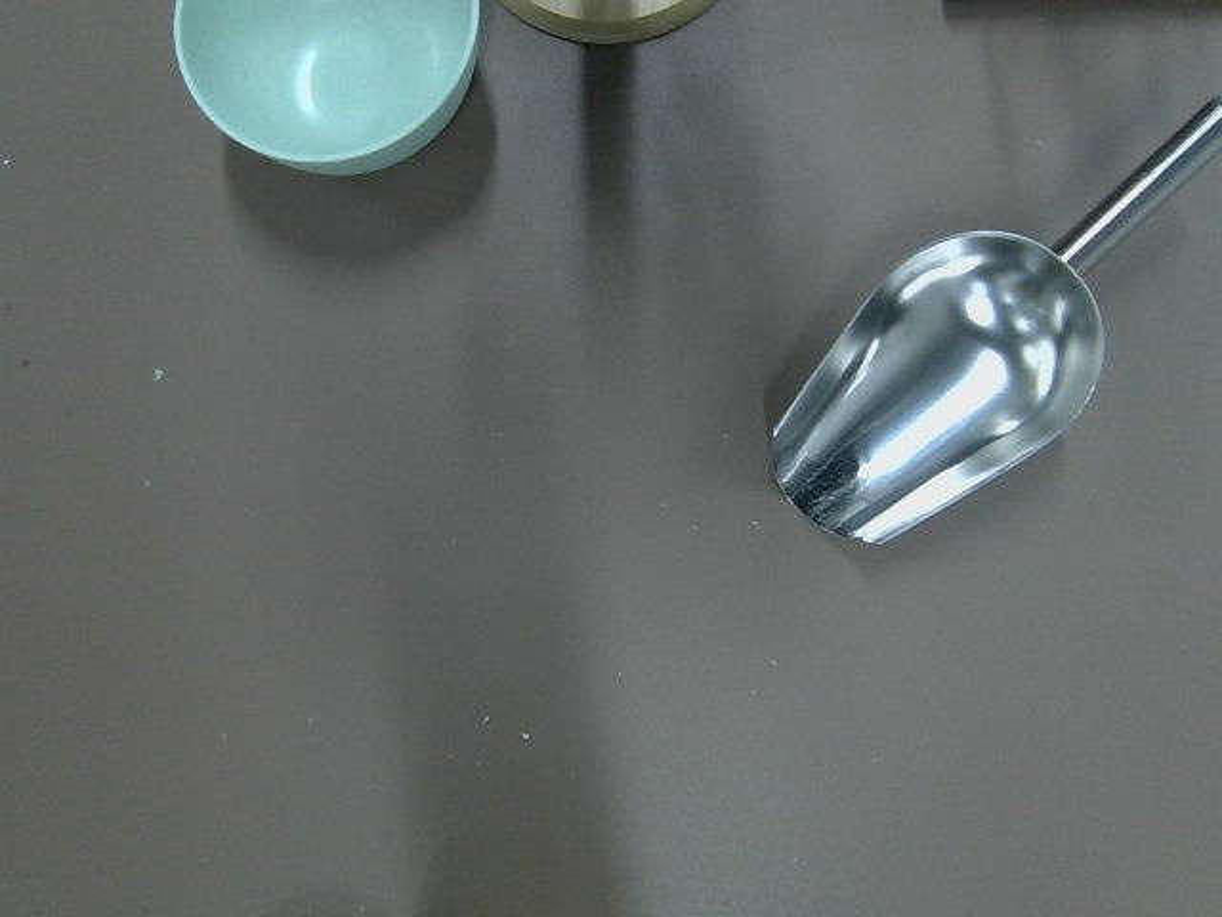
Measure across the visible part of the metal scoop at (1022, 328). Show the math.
Physical size: about 9.0 cm
Edge pixels: (964, 233), (1076, 415)
Size in pixels = sqrt((1076 - 964)^2 + (415 - 233)^2) = 214 px
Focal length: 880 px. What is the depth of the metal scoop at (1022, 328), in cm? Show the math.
Distance from the camera = focal length * physical size / size in pixels = 880 * 9.0 / 214 = 37.0 cm
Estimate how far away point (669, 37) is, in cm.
43.0
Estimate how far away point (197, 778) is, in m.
0.408
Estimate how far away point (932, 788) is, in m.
0.391
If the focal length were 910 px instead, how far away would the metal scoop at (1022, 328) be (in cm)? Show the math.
Distance from the camera = focal length * physical size / size in pixels = 910 * 9.0 / 214 = 38.3 cm
